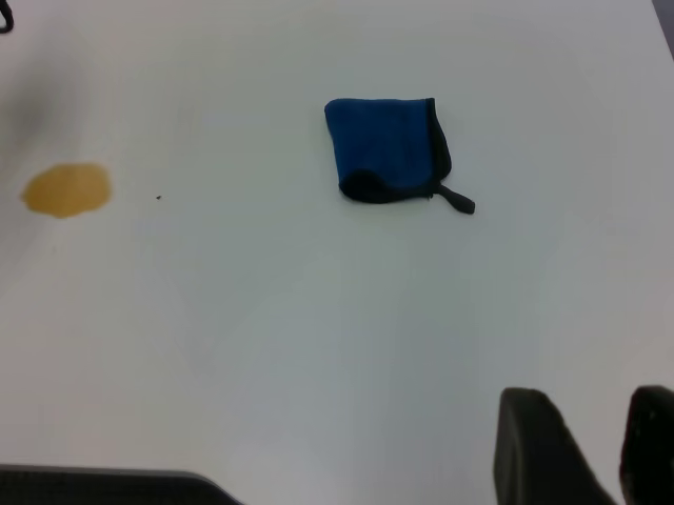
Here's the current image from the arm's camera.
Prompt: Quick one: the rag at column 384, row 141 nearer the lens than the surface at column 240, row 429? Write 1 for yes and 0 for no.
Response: 0

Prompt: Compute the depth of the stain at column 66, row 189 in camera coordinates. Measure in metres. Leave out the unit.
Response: 0.597

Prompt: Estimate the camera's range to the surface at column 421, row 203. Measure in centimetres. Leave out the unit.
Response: 59.1

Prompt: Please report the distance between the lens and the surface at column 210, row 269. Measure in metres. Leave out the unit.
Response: 0.553

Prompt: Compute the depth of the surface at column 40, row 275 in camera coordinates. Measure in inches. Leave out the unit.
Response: 21.6

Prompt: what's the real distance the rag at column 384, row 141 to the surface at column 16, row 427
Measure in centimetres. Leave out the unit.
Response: 39.3

